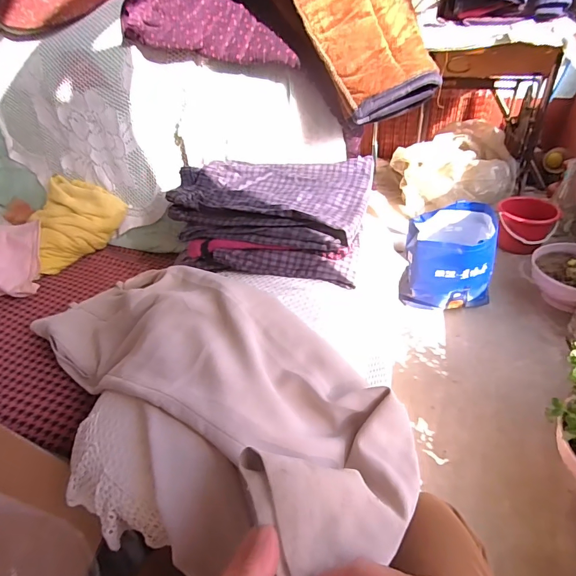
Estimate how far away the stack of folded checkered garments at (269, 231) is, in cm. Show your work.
Edges: (165, 198), (362, 222)
Real span ~ 33.0 cm
Apparent span = sqrt((362 - 165)**2 + (222 - 198)**2) = 198 px
Focal length ~ 390 px
Depth = focal length * real span / apparent span = 390 * 33.0 / 198 = 65.0 cm
